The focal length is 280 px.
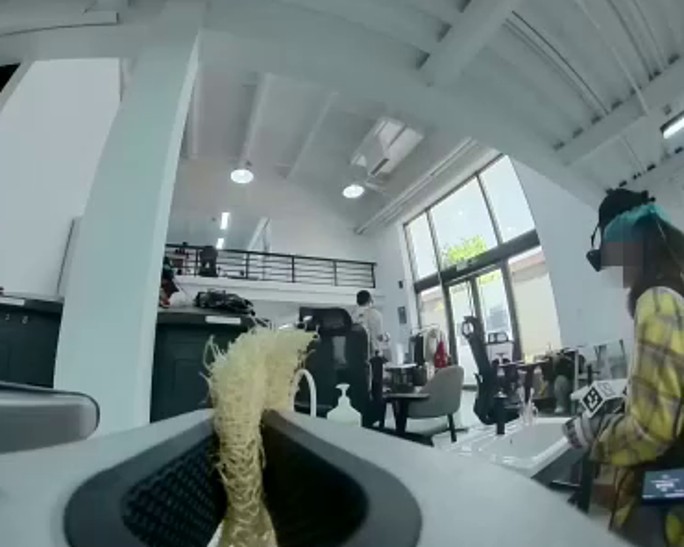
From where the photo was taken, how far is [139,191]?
1.995 ft

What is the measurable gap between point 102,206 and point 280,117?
5073mm

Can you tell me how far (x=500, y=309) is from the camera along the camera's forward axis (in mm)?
5009

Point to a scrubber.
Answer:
(250, 379)

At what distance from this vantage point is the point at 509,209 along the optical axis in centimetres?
491.1

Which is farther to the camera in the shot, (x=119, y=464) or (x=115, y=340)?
(x=115, y=340)

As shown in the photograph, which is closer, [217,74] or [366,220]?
[217,74]

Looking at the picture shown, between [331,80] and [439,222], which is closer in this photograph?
[331,80]

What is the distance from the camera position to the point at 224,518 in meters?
0.083

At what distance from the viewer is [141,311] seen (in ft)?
1.768

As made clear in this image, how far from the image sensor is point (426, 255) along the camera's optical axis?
21.538 feet

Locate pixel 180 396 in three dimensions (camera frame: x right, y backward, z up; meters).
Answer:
(-0.514, -0.772, -0.422)

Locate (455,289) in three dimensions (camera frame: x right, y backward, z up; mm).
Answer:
(2344, -5900, -315)

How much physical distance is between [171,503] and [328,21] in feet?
6.261

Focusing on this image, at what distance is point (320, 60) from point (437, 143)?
15.495ft

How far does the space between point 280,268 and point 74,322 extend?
5.846m

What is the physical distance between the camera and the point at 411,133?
5348 millimetres

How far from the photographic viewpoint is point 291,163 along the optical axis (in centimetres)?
599.4
